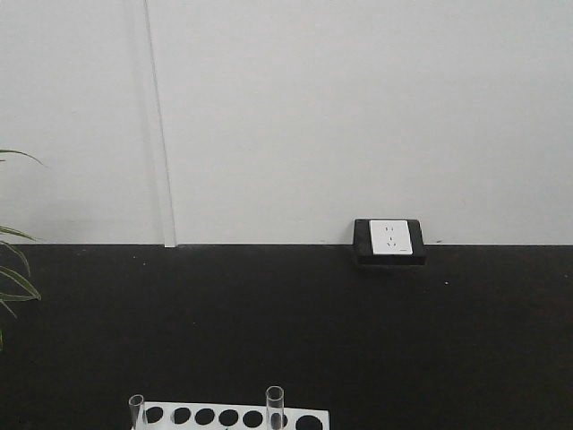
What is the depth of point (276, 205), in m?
1.01
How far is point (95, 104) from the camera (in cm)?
92.5
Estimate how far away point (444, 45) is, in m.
0.87
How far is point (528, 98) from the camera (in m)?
0.91
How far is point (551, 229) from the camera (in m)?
1.03
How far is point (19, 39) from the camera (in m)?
0.86
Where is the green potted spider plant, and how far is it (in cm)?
(34, 296), 86.1 cm
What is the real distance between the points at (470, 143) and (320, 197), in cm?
34.4
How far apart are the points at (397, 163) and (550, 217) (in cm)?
38.5
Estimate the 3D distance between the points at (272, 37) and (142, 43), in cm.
25.3
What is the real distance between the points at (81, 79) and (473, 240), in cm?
94.1
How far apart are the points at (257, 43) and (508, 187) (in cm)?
63.3
